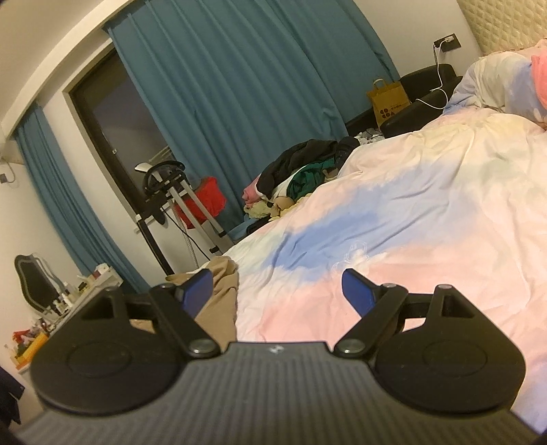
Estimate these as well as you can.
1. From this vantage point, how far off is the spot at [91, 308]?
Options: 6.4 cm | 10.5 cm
6.4 cm
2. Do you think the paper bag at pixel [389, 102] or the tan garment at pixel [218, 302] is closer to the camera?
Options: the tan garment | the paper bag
the tan garment
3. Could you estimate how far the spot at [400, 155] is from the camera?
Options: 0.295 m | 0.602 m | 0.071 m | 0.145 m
0.602 m
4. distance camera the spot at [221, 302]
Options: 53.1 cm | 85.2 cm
53.1 cm
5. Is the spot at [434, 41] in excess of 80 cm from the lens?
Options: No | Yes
Yes
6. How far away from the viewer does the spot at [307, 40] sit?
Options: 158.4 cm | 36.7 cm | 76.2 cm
158.4 cm
